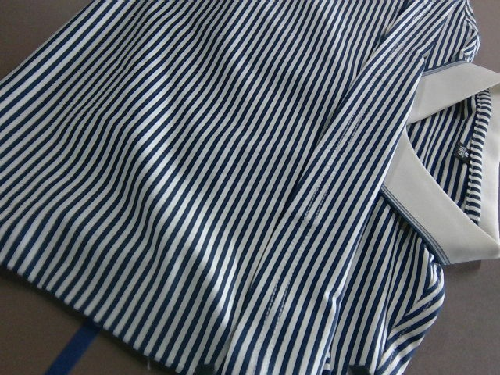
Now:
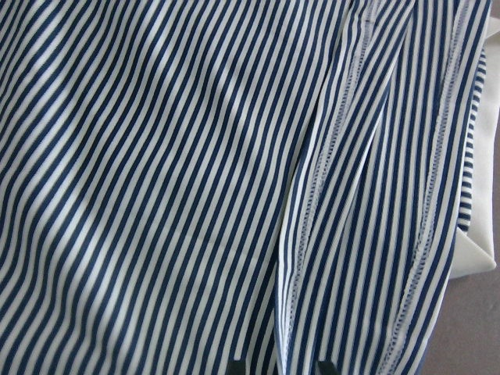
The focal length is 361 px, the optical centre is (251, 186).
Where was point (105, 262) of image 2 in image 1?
[186, 192]
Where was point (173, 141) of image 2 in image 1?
[242, 119]
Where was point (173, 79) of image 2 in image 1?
[245, 78]
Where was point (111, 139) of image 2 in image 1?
[196, 111]
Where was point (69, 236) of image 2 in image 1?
[161, 169]
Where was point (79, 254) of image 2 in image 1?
[168, 182]
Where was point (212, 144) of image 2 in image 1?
[271, 126]
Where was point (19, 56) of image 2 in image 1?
[137, 47]
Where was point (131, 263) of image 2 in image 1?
[205, 197]
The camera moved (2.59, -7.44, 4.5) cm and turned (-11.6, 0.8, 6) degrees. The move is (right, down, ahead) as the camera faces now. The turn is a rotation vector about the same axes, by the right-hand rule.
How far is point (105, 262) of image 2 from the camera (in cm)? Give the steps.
In image 1: (186, 192)
Lens distortion: small
Without the rotation = (186, 192) rotated by (11.6, -0.8, -6) degrees = (177, 125)
Disparity in y = 125 - 262 = -137 px
Pixels from centre = 125 - 186 = -61 px
Depth = (focal length × move down - pixels from centre × move ahead) / disparity = (361 × (-7.44) - (-61) × 4.5) / (-137) = (-2685.84 - (-274.5)) / (-137) = -2411.34 / (-137) = 17.6 cm
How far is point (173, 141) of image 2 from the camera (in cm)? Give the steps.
In image 1: (242, 119)
Lens distortion: small
Without the rotation = (242, 119) rotated by (11.6, -0.8, -6) degrees = (225, 41)
Disparity in y = 41 - 141 = -100 px
Pixels from centre = 41 - 186 = -145 px
Depth = (focal length × move down - pixels from centre × move ahead) / disparity = (361 × (-7.44) - (-145) × 4.5) / (-100) = (-2685.84 - (-652.5)) / (-100) = -2033.34 / (-100) = 20.3 cm
